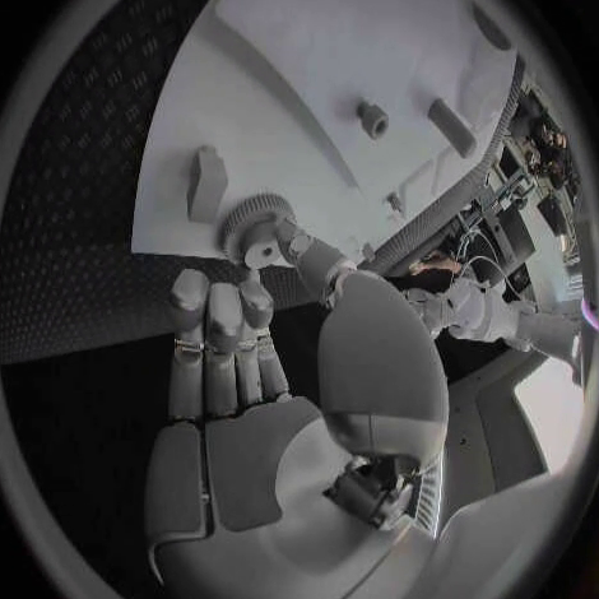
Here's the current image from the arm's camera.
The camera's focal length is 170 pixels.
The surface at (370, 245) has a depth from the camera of 0.285 m.
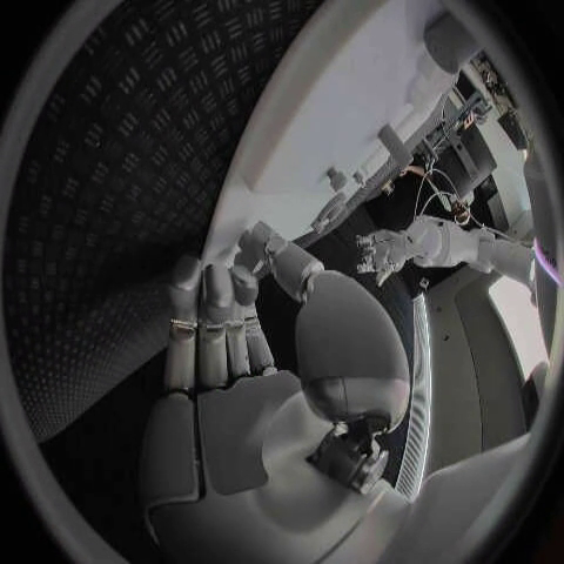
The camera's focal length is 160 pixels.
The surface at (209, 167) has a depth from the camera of 0.067 m.
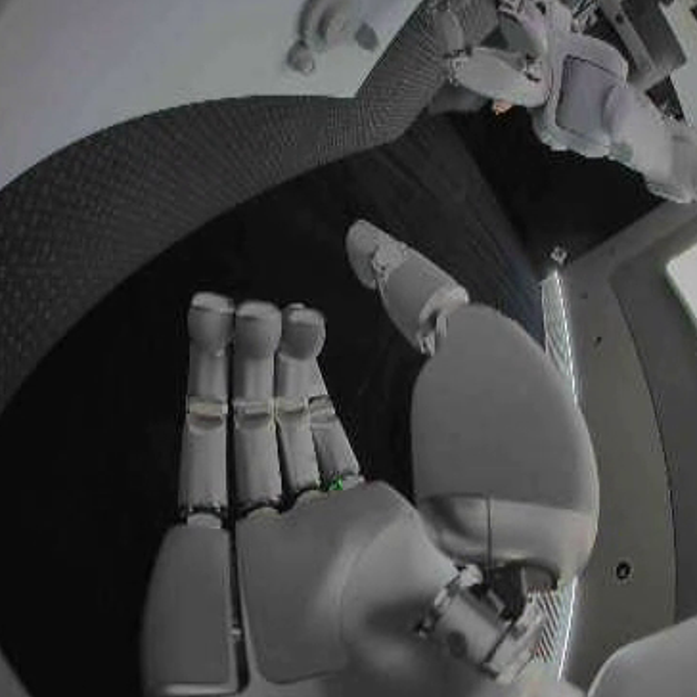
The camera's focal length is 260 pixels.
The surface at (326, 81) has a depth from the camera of 0.230 m.
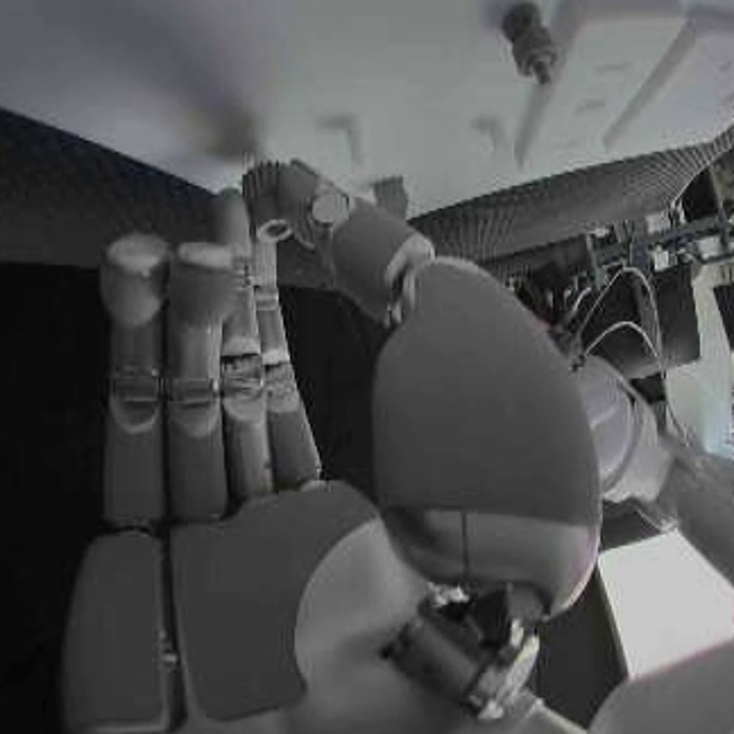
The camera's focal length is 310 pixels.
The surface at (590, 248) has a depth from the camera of 0.919 m.
